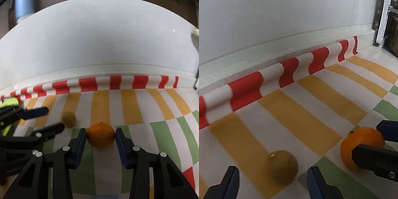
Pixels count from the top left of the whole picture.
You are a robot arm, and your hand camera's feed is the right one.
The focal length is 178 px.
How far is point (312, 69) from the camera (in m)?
0.265
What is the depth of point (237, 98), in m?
0.201
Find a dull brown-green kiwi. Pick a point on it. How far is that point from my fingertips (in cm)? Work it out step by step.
Where the fingertips would meet: pixel (272, 171), depth ≈ 13.1 cm
Dull brown-green kiwi: pixel (282, 167), depth ≈ 13.6 cm
Ahead = object depth − fingertip depth = 13.6 − 13.1 = 0.5 cm
Right of the fingertips ≈ 0.8 cm
Down from the fingertips ≈ -0.2 cm
Distance = √(ahead² + right² + down²) = √(0.5² + 0.8² + (-0.2)²) = 1.0 cm
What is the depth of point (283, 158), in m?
0.138
